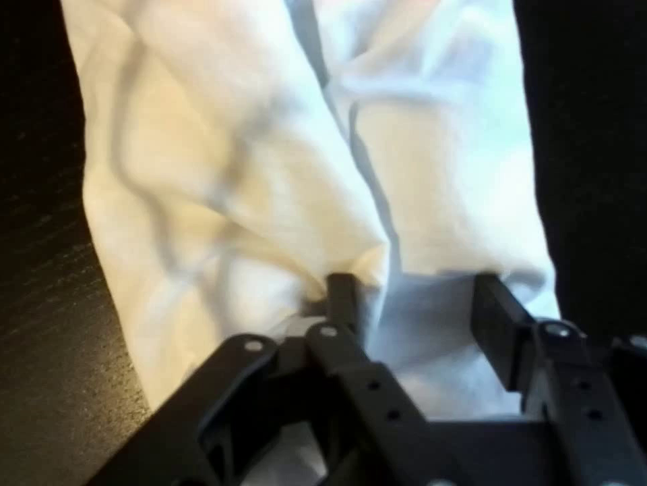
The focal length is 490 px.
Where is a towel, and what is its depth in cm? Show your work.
Pixel: (309, 144)
Edge pixels: (85, 209), (536, 209)
Apparent size = 536 - 85 = 451 px
True size ≈ 15.0 cm
Distance from the camera = focal length * true size / apparent size = 490 * 15.0 / 451 = 16.3 cm
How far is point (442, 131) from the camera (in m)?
0.15
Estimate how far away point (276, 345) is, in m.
0.12
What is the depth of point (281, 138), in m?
0.15
